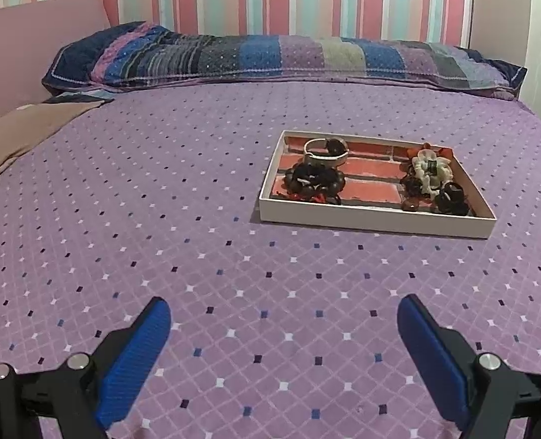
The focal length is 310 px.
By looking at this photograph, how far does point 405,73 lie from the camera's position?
3.490 ft

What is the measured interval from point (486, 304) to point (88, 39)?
5.963ft

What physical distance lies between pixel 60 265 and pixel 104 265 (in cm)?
7.0

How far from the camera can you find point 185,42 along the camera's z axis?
131.8 centimetres

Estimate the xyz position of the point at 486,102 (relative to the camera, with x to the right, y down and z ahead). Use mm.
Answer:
(892, -480, 994)

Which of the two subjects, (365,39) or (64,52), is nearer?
(64,52)

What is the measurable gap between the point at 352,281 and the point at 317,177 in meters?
0.174

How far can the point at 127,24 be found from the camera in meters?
1.401

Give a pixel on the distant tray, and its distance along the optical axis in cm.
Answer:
[375,222], 38.5 cm

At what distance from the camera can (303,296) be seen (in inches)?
12.22

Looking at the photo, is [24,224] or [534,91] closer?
[24,224]

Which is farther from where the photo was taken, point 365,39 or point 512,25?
point 365,39

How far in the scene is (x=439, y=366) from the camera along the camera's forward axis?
72 mm

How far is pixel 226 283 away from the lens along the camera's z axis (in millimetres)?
327

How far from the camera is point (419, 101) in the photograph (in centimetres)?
91.8

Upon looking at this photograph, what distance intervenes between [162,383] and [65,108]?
1068 millimetres

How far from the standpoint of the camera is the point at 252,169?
1.738 ft

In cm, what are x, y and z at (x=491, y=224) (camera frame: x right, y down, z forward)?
(30.9, 1.0, 35.5)
